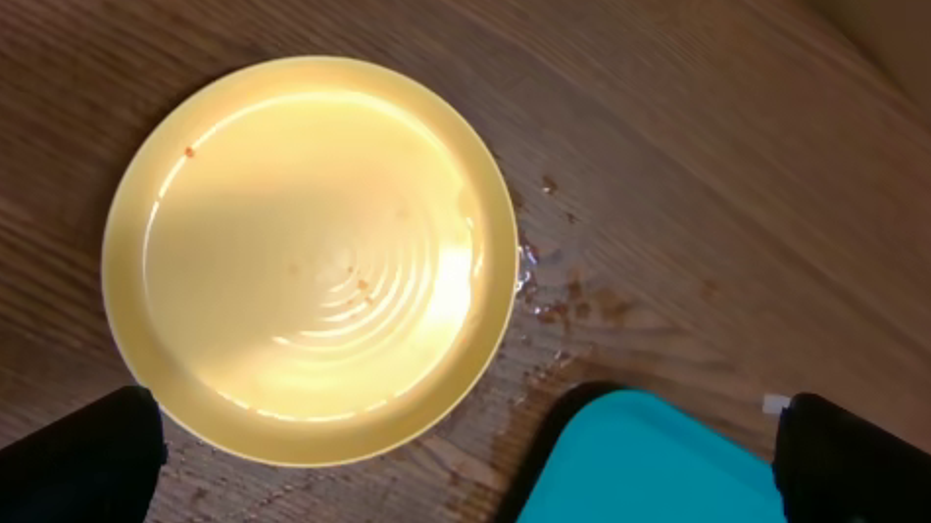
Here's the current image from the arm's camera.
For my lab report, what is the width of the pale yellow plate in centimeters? 18.8 cm.
